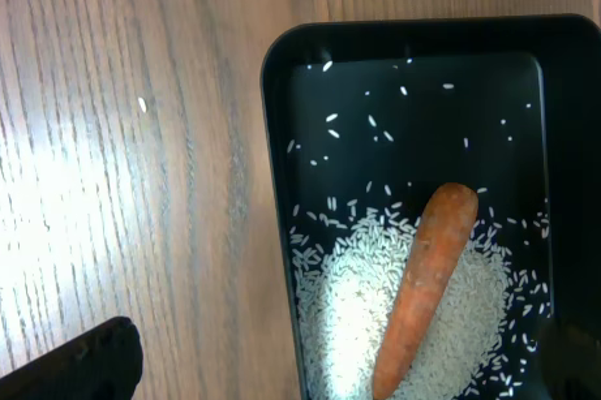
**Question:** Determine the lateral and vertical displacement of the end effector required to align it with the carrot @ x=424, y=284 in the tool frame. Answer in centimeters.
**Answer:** right by 4.8 cm and down by 7.4 cm

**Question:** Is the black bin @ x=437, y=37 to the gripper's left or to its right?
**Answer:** right

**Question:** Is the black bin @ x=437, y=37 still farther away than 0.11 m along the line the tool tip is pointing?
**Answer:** yes

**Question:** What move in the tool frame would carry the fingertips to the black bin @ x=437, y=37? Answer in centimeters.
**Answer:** right by 5.3 cm, up by 4.6 cm and forward by 16.1 cm

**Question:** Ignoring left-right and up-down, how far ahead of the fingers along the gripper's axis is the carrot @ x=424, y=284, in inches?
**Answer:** approximately 4.3 in

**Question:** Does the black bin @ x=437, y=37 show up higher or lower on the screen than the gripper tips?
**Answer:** higher

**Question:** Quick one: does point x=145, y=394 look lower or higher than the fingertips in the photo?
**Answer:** lower

